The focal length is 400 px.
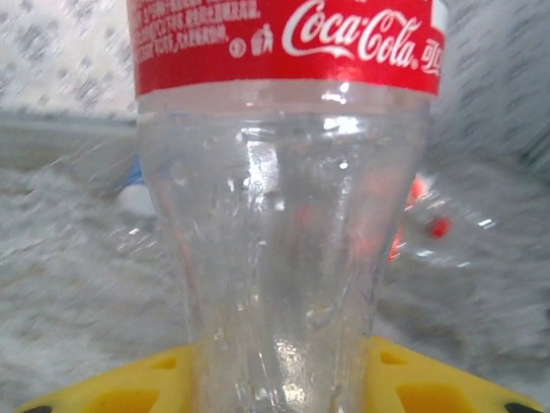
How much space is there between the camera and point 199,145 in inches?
2.97

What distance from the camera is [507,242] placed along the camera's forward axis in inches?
25.65

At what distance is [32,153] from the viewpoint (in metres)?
0.498

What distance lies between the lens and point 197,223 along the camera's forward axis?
0.251 ft

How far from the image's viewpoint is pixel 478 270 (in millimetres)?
588

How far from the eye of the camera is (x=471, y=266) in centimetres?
59.0

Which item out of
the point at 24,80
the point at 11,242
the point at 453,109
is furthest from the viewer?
the point at 453,109

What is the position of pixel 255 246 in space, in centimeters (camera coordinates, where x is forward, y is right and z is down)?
(7.3, -0.4, 0.7)

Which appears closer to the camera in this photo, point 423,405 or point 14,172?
point 423,405

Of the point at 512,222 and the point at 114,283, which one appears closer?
the point at 114,283

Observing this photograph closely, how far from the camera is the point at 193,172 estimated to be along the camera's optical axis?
0.251 feet

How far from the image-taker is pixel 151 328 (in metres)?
0.398

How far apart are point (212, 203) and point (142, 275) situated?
15.31 inches

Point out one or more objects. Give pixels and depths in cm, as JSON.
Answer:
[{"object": "upright Coca-Cola bottle", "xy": [283, 226], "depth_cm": 7.3}]

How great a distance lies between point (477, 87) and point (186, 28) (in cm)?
77.1

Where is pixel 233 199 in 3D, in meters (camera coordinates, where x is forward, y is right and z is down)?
(0.074, -0.008, -0.001)

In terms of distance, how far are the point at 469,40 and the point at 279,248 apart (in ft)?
2.271

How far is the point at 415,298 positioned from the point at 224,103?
510 mm
